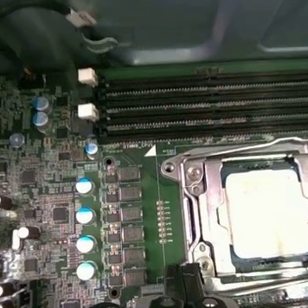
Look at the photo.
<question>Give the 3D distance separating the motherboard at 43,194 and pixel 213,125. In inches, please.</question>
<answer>3.9 inches</answer>
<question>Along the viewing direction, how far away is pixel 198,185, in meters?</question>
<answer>0.181 meters</answer>
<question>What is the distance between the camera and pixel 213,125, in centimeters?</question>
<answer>19.2 centimeters</answer>
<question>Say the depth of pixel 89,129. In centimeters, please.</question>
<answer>17.3 centimeters</answer>
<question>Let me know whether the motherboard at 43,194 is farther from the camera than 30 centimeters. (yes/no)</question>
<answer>no</answer>
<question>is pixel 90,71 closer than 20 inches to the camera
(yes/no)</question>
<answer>yes</answer>
